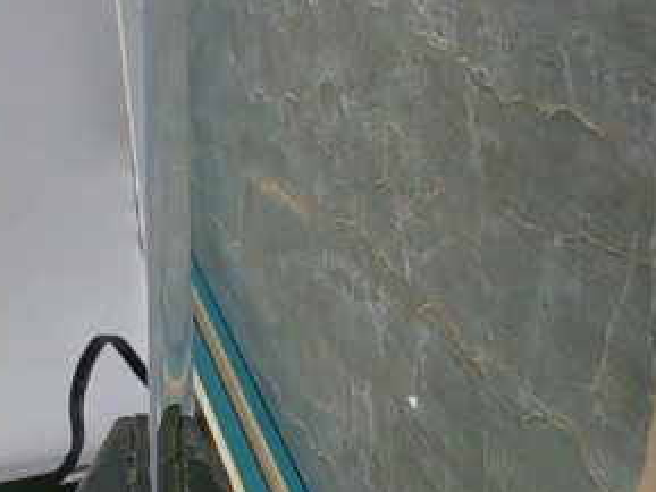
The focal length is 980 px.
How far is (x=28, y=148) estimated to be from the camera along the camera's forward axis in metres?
0.647

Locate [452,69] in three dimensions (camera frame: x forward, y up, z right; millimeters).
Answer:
(189, 32, 22)

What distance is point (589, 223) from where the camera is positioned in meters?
0.154

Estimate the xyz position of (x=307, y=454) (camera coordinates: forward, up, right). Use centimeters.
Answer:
(33.8, -7.2, -0.8)

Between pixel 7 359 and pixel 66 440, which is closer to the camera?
pixel 7 359

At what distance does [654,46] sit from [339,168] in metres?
0.132

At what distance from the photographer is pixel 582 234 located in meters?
0.156

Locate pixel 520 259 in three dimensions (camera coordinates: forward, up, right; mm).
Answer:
(175, -3, 32)

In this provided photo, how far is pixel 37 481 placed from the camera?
16.49 inches

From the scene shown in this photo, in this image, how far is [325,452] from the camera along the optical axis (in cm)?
31.6

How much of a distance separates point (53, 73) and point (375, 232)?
0.442m

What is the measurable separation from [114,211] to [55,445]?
8.95 inches

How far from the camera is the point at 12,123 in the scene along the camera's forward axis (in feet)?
2.076

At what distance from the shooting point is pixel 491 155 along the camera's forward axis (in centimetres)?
17.9

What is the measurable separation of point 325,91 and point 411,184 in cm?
5.6

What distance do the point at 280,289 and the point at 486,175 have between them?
6.54 inches

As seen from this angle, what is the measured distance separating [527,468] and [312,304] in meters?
0.130

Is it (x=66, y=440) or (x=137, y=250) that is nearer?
(x=137, y=250)

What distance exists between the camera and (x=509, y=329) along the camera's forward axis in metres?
0.183

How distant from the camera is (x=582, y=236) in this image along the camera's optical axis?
0.156 metres
